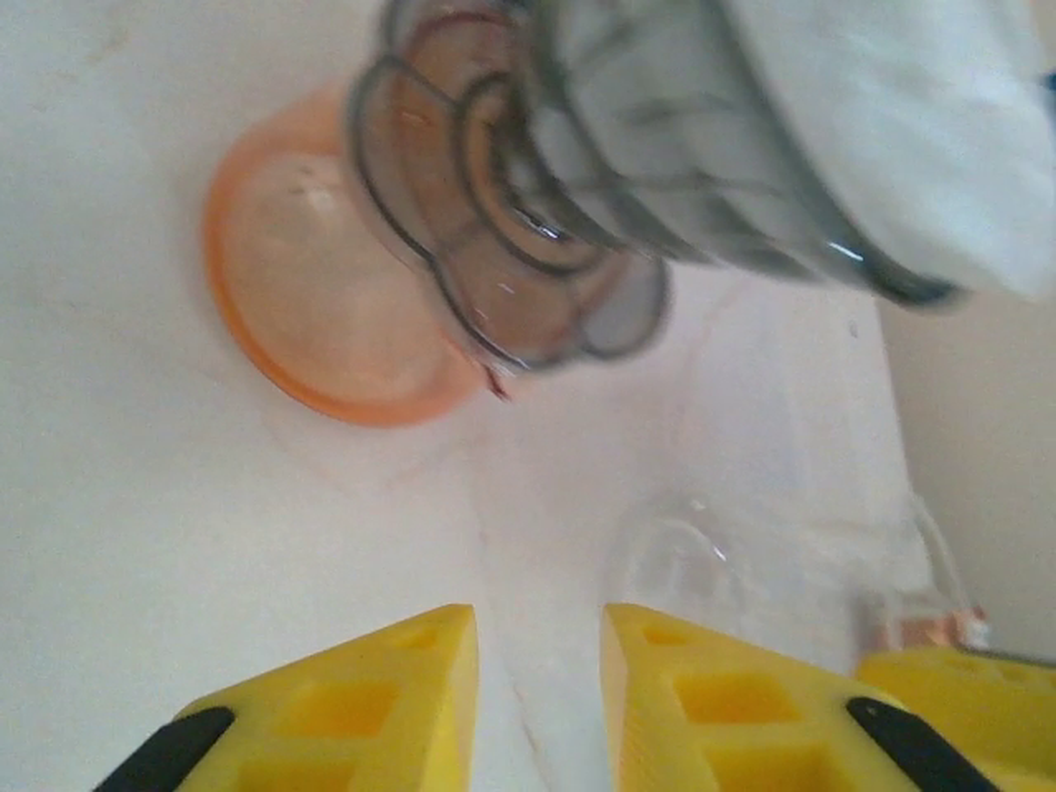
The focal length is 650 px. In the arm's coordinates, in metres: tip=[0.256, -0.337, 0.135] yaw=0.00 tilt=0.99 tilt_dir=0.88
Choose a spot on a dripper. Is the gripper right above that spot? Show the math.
Dripper: at (563, 233)
Spot straight below the gripper: (239, 606)
Offset right in the picture ≈ 0.026 m
Offset up in the picture ≈ 0.082 m
Picture right, in the arm's axes = (cos(yaw), sin(yaw)) = (cos(0.00), sin(0.00)) = (1.000, 0.000)
Picture up, in the arm's axes = (-sin(yaw), cos(yaw)) = (0.000, 1.000)
Move = offset right × picture right + offset up × picture up = 0.026 × (1.000, 0.000) + 0.082 × (0.000, 1.000) = (0.026, 0.082) m
New position = tip + move = (0.256, -0.337) + (0.026, 0.082) = (0.282, -0.255) m
Length of the move = √(0.026² + 0.082²) = 0.086 m
Lined up (within 0.02 m)? 0.086 ≥ 0.02, so no
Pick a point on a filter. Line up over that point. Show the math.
Filter: at (898, 141)
Spot straight below the gripper: (239, 606)
Offset right in the picture ≈ 0.006 m
Offset up in the picture ≈ 0.057 m
Picture right, in the arm's axes = (cos(yaw), sin(yaw)) = (cos(0.00), sin(0.00)) = (1.000, 0.000)
Picture up, in the arm's axes = (-sin(yaw), cos(yaw)) = (0.000, 1.000)
Move = offset right × picture right + offset up × picture up = 0.006 × (1.000, 0.000) + 0.057 × (0.000, 1.000) = (0.006, 0.057) m
New position = tip + move = (0.256, -0.337) + (0.006, 0.057) = (0.262, -0.280) m
Length of the move = √(0.006² + 0.057²) = 0.057 m
Lined up before moving (within 0.02 m)? 0.057 ≥ 0.02, so no
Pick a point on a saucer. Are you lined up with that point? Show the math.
Saucer: at (306, 289)
Spot straight below the gripper: (239, 606)
Offset right in the picture ≈ 0.009 m
Offset up in the picture ≈ 0.095 m
Picture right, in the arm's axes = (cos(yaw), sin(yaw)) = (cos(0.00), sin(0.00)) = (1.000, 0.000)
Picture up, in the arm's axes = (-sin(yaw), cos(yaw)) = (0.000, 1.000)
Move = offset right × picture right + offset up × picture up = 0.009 × (1.000, 0.000) + 0.095 × (0.000, 1.000) = (0.009, 0.095) m
New position = tip + move = (0.256, -0.337) + (0.009, 0.095) = (0.265, -0.242) m
Length of the move = √(0.009² + 0.095²) = 0.095 m
Lined up (within 0.02 m)? 0.095 ≥ 0.02, so no
